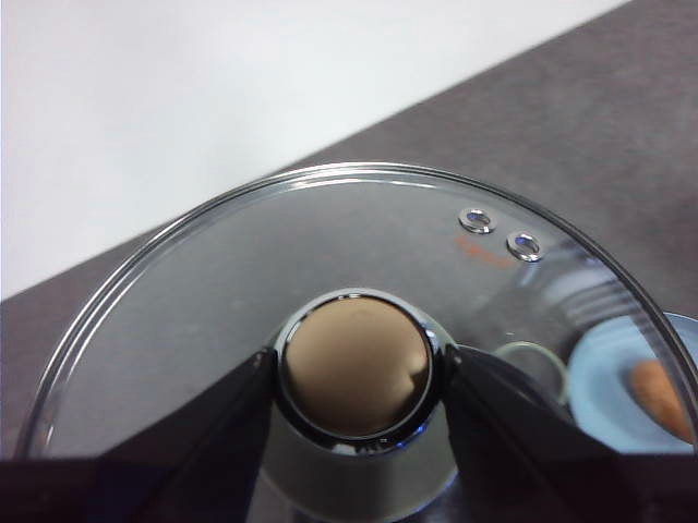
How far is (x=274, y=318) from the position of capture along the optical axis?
0.18 m

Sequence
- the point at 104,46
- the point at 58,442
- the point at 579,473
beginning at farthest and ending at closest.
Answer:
the point at 104,46 → the point at 58,442 → the point at 579,473

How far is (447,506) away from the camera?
4.95 inches

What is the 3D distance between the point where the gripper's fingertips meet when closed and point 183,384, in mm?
78

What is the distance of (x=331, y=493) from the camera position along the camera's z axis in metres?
0.12

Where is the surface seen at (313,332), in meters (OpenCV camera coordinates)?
(-0.011, 0.017, 0.119)

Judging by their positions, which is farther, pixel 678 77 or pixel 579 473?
pixel 678 77

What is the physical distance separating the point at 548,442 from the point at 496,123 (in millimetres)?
792

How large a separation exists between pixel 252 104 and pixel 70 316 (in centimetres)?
39.3

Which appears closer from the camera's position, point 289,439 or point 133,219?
point 289,439

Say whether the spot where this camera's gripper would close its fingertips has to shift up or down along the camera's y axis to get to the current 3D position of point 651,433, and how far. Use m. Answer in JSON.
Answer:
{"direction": "down", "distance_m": 0.120}

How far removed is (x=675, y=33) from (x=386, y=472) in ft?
3.41

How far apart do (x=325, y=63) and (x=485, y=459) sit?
0.71m

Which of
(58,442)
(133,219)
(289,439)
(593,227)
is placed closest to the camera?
(289,439)

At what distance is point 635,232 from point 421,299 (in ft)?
1.90

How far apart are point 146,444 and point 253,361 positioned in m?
0.04

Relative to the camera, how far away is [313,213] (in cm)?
20.1

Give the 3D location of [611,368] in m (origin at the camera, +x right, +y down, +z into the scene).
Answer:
(0.236, 0.099, 0.463)

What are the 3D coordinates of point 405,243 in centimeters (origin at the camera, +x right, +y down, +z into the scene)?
(1.9, -0.7, 19.6)

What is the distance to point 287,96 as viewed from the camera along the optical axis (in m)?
0.73

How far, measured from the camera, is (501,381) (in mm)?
107

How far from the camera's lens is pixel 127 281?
0.19 metres

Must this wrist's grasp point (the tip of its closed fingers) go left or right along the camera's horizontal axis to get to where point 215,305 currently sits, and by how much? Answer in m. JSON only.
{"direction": "left", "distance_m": 0.054}

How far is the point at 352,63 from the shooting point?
0.75 metres

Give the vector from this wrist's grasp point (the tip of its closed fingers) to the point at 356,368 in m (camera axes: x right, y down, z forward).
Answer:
(0.000, -0.002, -0.017)

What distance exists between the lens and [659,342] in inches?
7.06
